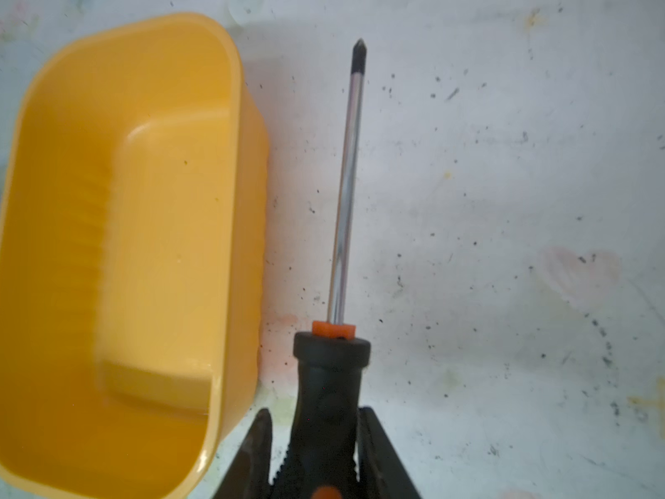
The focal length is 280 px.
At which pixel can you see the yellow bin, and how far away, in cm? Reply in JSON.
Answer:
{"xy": [119, 259], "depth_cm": 21.4}

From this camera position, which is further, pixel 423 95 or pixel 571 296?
pixel 423 95

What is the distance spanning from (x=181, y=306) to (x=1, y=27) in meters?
0.408

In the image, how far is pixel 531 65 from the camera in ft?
0.591

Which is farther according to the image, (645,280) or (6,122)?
(6,122)

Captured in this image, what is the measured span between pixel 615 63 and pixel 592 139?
43mm

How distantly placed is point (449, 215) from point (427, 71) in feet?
0.303

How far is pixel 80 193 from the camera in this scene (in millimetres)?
200

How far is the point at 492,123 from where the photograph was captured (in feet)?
0.588

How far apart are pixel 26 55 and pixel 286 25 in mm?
310

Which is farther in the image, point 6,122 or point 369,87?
point 6,122

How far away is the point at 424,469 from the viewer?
15.8 centimetres

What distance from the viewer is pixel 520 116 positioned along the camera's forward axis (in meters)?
0.177

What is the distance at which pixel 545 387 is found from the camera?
0.154 meters

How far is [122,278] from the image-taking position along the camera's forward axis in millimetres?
212

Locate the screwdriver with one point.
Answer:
[346, 195]

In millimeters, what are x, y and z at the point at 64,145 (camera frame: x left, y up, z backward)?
(193, 70, -191)

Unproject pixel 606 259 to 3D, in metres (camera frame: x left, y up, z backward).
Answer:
(-0.146, -0.005, -0.158)

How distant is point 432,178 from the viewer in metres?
0.181
